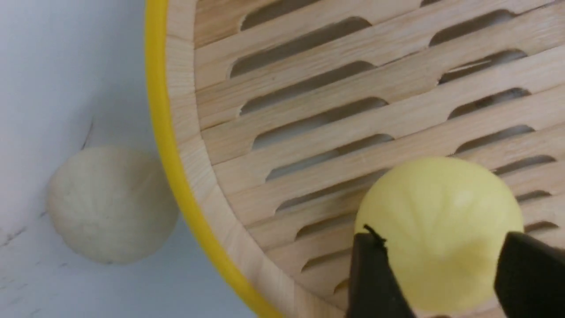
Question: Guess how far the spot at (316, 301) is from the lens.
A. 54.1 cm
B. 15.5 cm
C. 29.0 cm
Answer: B

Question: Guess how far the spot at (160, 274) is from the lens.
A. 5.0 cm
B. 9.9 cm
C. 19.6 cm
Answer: C

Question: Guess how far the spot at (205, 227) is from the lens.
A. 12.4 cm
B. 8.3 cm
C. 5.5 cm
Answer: A

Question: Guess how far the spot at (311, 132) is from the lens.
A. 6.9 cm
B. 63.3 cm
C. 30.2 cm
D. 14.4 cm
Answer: D

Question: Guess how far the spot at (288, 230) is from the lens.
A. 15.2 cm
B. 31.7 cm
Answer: A

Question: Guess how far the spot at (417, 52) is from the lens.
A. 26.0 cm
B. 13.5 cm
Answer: B

